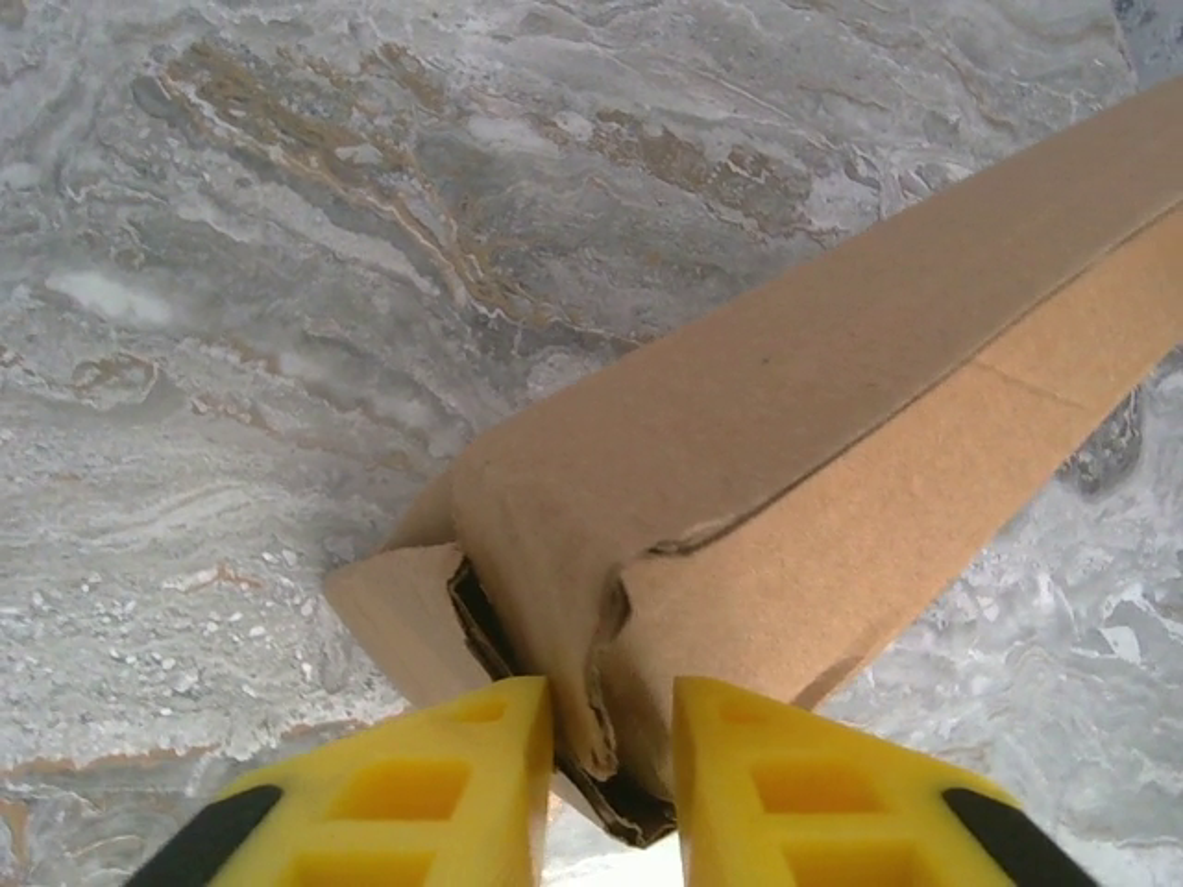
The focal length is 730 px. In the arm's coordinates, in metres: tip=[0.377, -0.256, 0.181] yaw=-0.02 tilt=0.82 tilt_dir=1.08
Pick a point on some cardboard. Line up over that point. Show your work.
Cardboard: at (753, 498)
Spot straight below the gripper: (610, 717)
Offset right in the image ≈ 0.007 m
Offset up in the image ≈ 0.026 m
Image right, in the arm's axes = (cos(yaw), sin(yaw)) = (cos(-0.02), sin(-0.02)) = (1.000, -0.020)
Image up, in the arm's axes = (-sin(yaw), cos(yaw)) = (0.020, 1.000)
Move = offset right · image right + offset up · image up = 0.007 · (1.000, -0.020) + 0.026 · (0.020, 1.000) = (0.008, 0.026) m
Target = tip + move = (0.377, -0.256) + (0.008, 0.026) = (0.385, -0.230) m
Distance to move = √(0.008² + 0.026²) = 0.027 m
Lined up before moving (within 0.02 m)? 0.027 ≥ 0.02, so no
